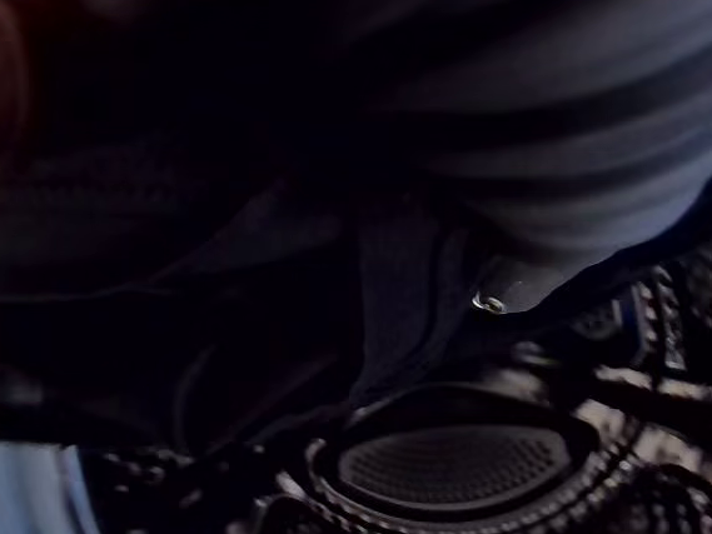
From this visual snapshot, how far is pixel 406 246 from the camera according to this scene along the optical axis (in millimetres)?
75

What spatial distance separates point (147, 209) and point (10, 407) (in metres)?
0.045

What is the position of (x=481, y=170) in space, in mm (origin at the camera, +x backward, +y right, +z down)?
(-64, 21, -16)

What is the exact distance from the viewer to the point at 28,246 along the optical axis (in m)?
0.062

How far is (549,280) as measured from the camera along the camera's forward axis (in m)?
0.086

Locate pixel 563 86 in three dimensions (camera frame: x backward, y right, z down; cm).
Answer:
(-5.3, 2.9, -2.5)

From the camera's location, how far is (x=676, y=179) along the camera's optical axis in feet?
0.209

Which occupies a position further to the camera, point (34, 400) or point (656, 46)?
point (34, 400)

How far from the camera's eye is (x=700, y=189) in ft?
0.223

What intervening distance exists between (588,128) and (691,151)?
1.9 centimetres

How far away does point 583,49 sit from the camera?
0.049m

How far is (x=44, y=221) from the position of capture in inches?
2.42

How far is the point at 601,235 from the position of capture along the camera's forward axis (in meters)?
0.075

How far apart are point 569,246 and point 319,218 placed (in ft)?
0.168

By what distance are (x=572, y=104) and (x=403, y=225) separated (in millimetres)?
33

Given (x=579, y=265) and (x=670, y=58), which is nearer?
(x=670, y=58)

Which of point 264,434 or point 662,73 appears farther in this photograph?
point 264,434

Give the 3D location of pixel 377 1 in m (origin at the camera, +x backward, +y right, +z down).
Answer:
(-0.046, 0.003, -0.032)

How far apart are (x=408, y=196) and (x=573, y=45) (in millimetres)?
34

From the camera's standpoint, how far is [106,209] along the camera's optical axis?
0.063 m
